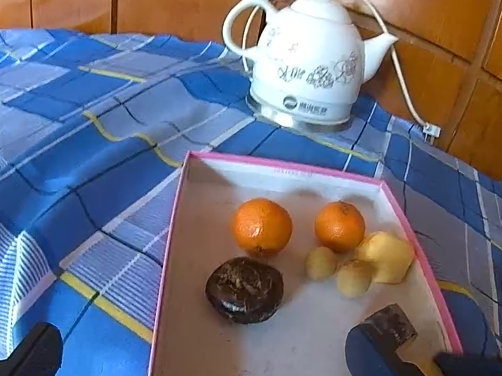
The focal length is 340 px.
Can the hand, opened 0.1 metres, get around the dark round fruit at [244, 289]? True or false?
true
I'm wondering how far the white ceramic kettle at [311, 59] is from the dark round fruit at [244, 289]. Answer in m. A rough figure will do.
0.31
From the camera's point of view, is the white ceramic kettle at [311, 59] or the dark round fruit at [244, 289] farther away?
white ceramic kettle
